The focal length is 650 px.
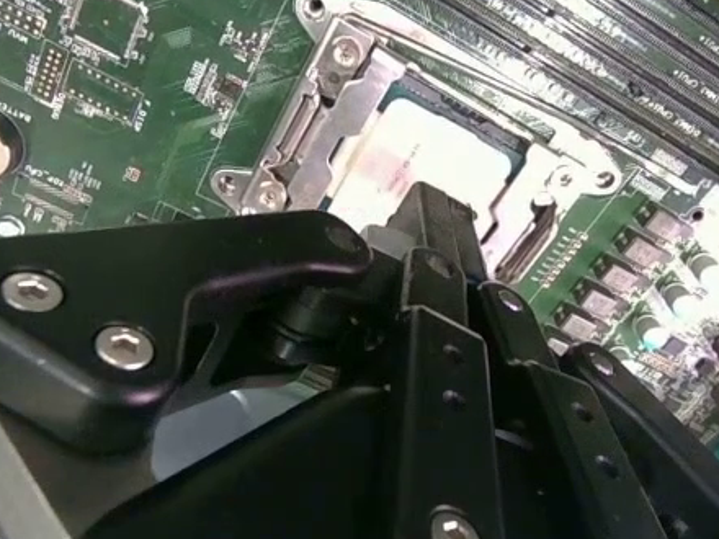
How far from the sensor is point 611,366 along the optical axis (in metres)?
0.118

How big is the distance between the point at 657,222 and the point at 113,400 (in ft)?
0.541

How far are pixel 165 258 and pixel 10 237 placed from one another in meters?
0.018

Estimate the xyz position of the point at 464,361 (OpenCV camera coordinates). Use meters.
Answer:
(0.015, 0.013, 0.092)

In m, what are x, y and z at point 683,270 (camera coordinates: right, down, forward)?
(0.103, 0.000, 0.200)

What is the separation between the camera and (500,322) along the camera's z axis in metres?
0.117

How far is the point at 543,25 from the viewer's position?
0.164 m

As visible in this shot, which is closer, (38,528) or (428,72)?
(38,528)

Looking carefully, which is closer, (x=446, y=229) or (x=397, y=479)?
(x=397, y=479)

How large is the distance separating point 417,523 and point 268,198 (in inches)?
5.41

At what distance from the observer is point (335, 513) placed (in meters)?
0.069

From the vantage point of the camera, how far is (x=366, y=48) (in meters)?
0.165

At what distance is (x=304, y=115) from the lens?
0.174 m

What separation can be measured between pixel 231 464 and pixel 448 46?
0.434ft

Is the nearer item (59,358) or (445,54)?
(59,358)

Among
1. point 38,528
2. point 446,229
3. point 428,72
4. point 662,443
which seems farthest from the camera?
point 428,72

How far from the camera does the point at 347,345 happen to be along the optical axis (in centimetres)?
11.3

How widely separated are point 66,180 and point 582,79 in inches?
5.95

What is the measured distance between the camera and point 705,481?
0.316ft

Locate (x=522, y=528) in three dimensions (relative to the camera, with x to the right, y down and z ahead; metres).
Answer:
(0.020, 0.031, 0.077)

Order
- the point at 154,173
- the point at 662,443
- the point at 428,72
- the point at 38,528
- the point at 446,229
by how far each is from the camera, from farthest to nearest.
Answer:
the point at 154,173
the point at 428,72
the point at 446,229
the point at 662,443
the point at 38,528

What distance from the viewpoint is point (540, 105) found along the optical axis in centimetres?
17.5

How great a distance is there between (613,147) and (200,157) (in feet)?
0.390
